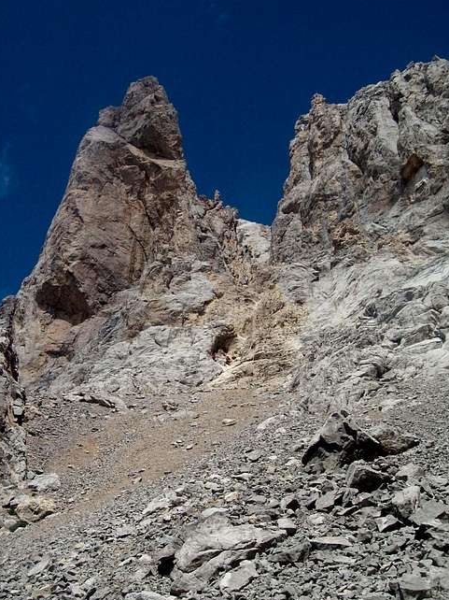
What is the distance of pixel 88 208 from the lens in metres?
45.7

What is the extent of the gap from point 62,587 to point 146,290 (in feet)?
99.9

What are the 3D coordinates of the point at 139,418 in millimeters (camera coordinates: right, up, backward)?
(-4381, -6091, -25788)

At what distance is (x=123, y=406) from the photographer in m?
27.3

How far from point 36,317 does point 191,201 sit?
61.7 feet

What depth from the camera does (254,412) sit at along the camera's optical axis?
74.0ft

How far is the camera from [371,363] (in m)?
19.3

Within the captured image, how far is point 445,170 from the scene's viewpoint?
98.4 feet

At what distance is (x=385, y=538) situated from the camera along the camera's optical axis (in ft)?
23.1

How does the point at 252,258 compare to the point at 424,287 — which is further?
the point at 252,258

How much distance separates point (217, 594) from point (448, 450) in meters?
5.29

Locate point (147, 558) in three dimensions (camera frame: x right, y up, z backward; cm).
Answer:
(-138, -458, -889)

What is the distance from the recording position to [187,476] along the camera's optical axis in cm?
1411

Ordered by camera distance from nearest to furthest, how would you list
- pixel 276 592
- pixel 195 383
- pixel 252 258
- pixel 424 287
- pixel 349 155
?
pixel 276 592 → pixel 424 287 → pixel 195 383 → pixel 349 155 → pixel 252 258

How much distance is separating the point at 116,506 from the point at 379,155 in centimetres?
3086

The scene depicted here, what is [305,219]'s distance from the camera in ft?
137

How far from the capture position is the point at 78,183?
1860 inches

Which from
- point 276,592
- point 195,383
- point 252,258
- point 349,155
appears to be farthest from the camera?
point 252,258

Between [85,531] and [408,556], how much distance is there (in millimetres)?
8120

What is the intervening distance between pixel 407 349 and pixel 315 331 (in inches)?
432

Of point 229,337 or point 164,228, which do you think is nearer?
point 229,337

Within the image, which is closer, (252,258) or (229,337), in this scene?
(229,337)

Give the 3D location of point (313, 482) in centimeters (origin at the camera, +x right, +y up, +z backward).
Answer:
(172, -353, -967)
